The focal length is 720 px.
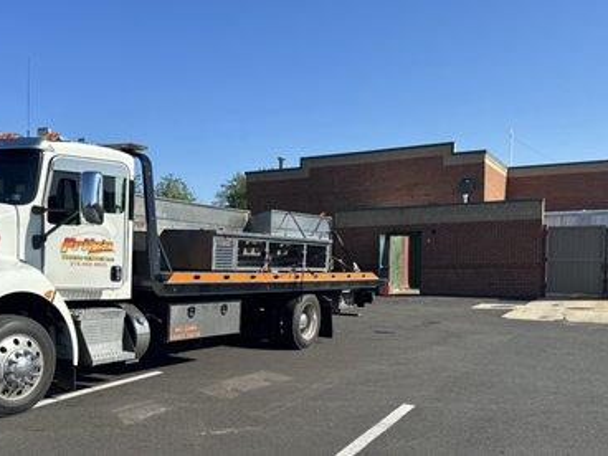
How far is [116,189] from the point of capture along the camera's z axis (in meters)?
8.00

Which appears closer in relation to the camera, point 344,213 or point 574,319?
point 574,319

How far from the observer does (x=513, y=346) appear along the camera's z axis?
43.9 feet

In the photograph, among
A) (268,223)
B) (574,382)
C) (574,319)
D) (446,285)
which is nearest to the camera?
(574,382)

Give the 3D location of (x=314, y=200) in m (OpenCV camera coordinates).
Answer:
(0.59, -1.57, 41.67)

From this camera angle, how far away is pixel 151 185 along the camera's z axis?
8601mm

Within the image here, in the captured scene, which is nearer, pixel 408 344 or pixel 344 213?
pixel 408 344

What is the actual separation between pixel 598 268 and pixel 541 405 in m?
21.7

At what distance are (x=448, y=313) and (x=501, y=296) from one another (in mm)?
8612

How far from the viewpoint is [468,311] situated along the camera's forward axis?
21611mm

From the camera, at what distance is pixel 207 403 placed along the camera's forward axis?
729 cm

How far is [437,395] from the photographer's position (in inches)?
324

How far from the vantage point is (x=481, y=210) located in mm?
29611

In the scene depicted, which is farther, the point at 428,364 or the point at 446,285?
the point at 446,285

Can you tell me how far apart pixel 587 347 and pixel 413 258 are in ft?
67.7

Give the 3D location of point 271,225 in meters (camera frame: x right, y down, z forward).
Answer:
(-0.52, -0.04, 11.43)

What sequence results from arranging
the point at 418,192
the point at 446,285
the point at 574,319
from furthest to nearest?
1. the point at 418,192
2. the point at 446,285
3. the point at 574,319

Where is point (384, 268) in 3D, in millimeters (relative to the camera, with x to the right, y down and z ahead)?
(3459, 1765, 31812)

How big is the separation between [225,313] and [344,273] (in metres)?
3.47

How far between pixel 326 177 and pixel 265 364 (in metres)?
31.8

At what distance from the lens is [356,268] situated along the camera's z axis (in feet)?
46.8

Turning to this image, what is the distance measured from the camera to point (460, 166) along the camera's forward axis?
37432 millimetres

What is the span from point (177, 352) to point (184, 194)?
63.8 meters
